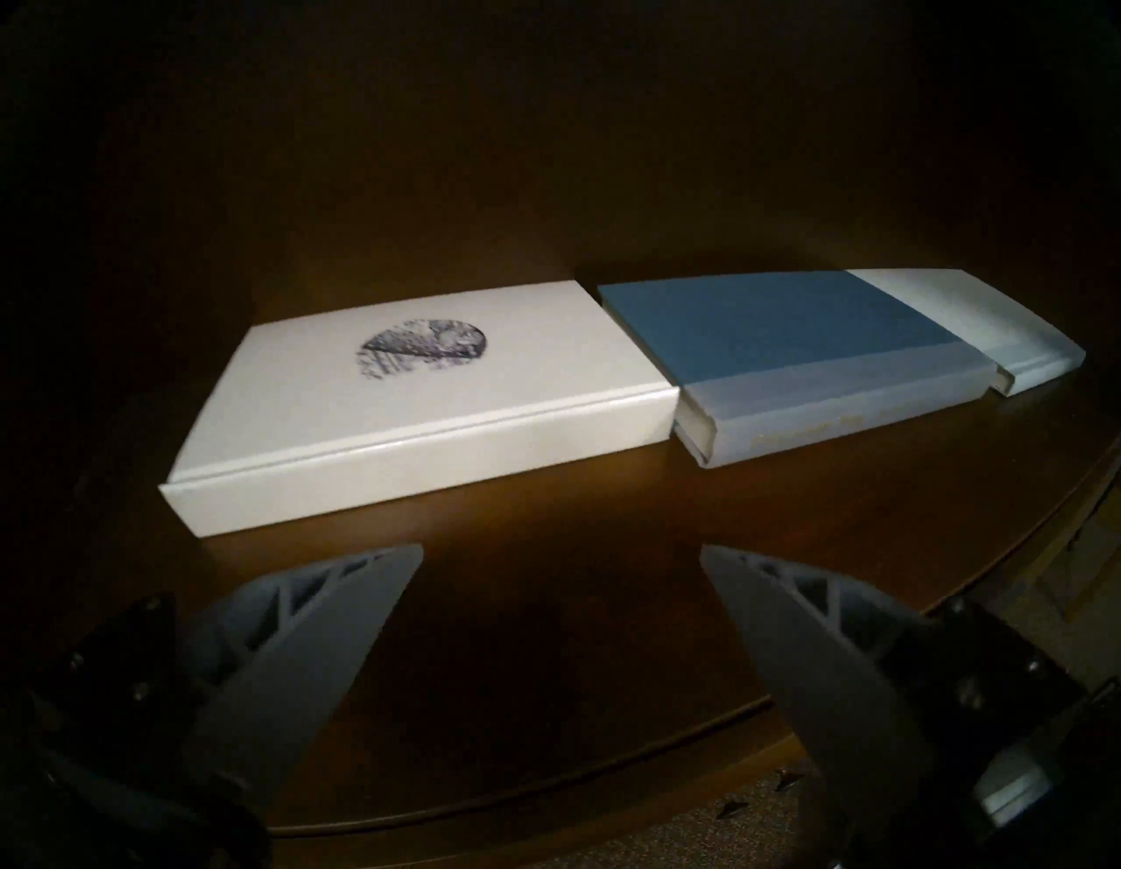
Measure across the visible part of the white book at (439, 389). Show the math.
Real size ≈ 23.1 cm
Opposite edges: (186, 440), (639, 349)
Size in pixels = √((639 - 186)² + (440 - 349)²) = 462 px
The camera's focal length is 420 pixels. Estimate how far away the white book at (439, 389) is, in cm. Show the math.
Distance from the camera = focal length × real size / size in pixels = 420 × 23.1 / 462 = 21.0 cm
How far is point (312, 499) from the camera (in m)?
0.178
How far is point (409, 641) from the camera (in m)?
0.143
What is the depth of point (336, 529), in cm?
17.8
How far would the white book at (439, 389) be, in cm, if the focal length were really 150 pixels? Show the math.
Distance from the camera = focal length × real size / size in pixels = 150 × 23.1 / 462 = 7.5 cm
